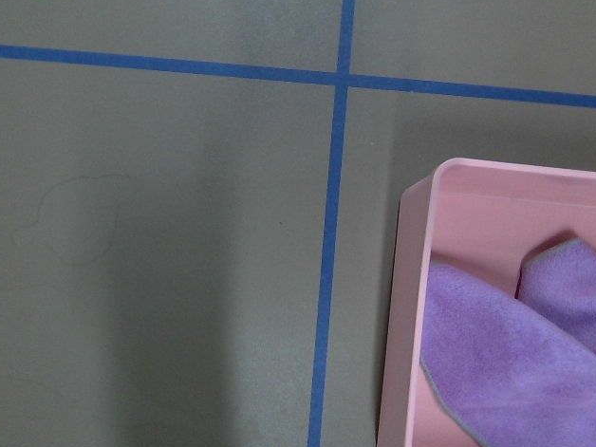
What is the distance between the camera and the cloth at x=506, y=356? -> 0.308 metres
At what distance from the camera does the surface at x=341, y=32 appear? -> 0.348 metres
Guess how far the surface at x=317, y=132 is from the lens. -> 0.348 metres
